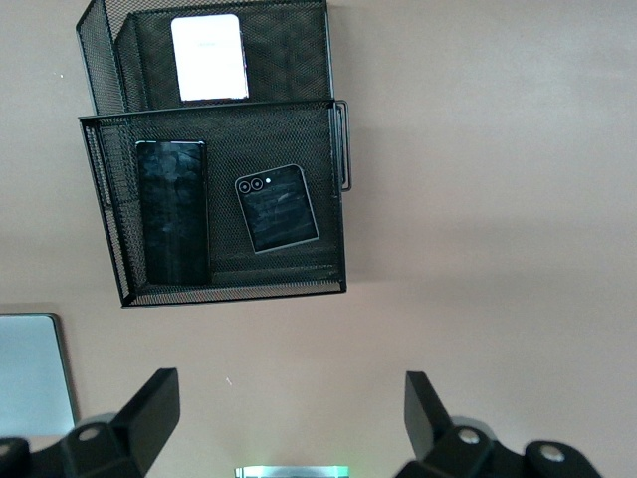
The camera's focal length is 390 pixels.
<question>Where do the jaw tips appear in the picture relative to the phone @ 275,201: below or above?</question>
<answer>Below.</answer>
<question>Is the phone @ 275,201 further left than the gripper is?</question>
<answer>Yes.</answer>
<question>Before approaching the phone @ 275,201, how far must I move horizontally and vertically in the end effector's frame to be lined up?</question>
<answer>3.5 centimeters left; 7.2 centimeters up.</answer>
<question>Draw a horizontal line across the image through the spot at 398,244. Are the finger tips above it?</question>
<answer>No.</answer>
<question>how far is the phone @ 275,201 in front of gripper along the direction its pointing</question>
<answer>24.9 centimeters.</answer>
